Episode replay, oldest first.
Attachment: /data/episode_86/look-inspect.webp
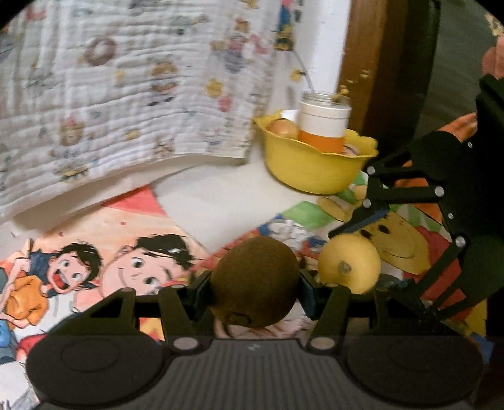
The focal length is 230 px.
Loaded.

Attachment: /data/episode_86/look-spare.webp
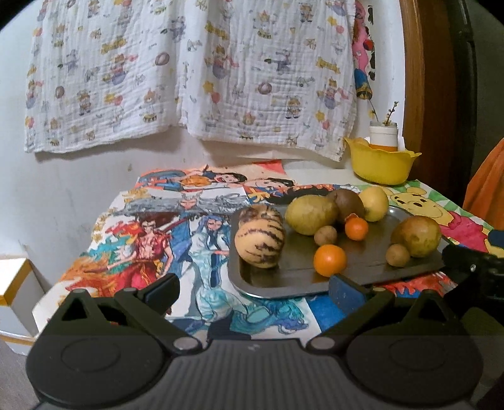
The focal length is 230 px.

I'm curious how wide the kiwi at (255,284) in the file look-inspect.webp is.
5.2 centimeters.

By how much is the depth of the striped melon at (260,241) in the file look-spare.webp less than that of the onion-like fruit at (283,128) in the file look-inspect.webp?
13.4 centimeters.

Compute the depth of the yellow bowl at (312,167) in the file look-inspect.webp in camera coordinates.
33.4 centimeters.

